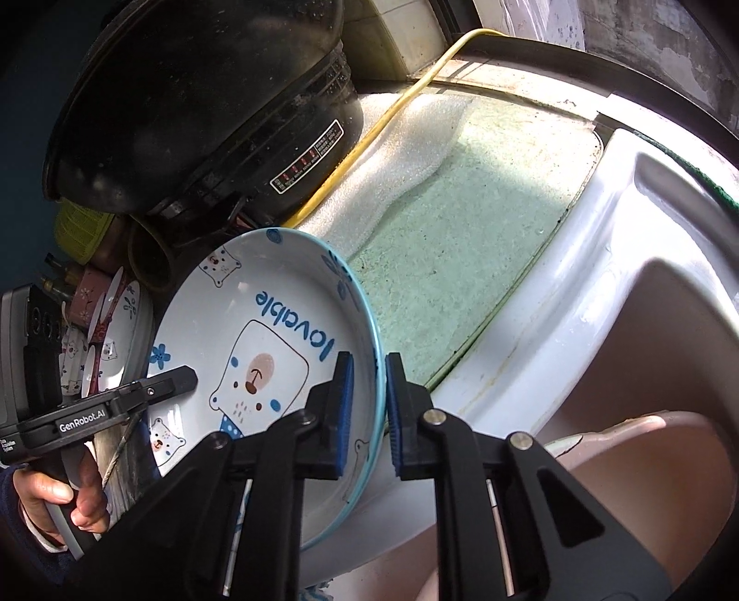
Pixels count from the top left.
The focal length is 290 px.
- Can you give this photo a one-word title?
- Dishwashing
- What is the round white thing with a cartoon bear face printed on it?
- A plate or shallow bowl
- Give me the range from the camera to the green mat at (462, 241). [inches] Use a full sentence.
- The camera sees the green mat at (462, 241) at a depth of 5.7in.
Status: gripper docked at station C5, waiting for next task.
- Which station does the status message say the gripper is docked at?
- The gripper is docked at station C5.
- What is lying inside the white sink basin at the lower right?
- A pinkish plastic tub
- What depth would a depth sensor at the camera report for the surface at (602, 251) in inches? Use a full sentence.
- Relative to the camera, the surface at (602, 251) sits at a depth of 4.2in.
